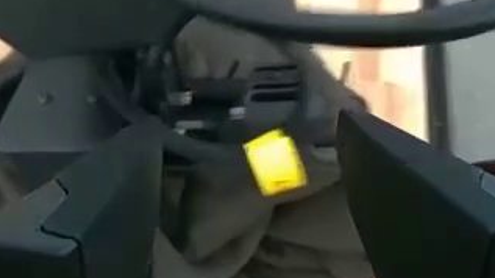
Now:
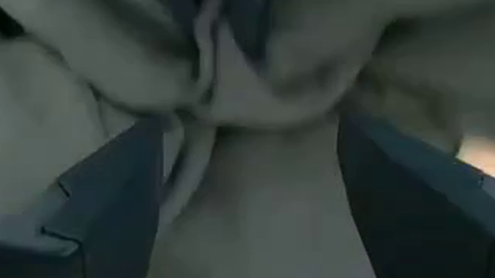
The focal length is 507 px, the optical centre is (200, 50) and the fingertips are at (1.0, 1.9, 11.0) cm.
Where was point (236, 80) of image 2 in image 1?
[168, 262]
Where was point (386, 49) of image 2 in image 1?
[275, 223]
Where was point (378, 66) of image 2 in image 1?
[276, 239]
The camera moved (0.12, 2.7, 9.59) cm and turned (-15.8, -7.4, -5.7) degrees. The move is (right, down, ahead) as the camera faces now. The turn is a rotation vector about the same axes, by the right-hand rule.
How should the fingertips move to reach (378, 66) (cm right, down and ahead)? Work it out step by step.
Same point in image 1: (276, 239)
Lens distortion: small
Without the rotation = (276, 239) rotated by (15.8, 7.4, 5.7) degrees = (326, 103)
Disparity in x = 326 - 378 = -52 px
Pixels from centre = 326 - 200 = 126 px
Depth = (focal length × move right - pixels from centre × move ahead) / disparity = (507 × 0.12 - 126 × 9.59) / (-52) = (60.84 - 1208.34) / (-52) = -1147.5 / (-52) = 22.1 cm
Right of the camera = (x - centre x) × depth / focal length = (378 - 200) × 22.1 / 507 = 7.8 cm
Down from the camera = (y - centre y) × depth / focal length = (66 - 50) × 22.1 / 507 = 0.7 cm
From the fingertips = (right, down, depth) - fingertips = (7.8, 0.7, 22.1) - (1.0, 1.9, 11.0) = (6.8, -1.2, 11.1) cm
Between the fingers? no
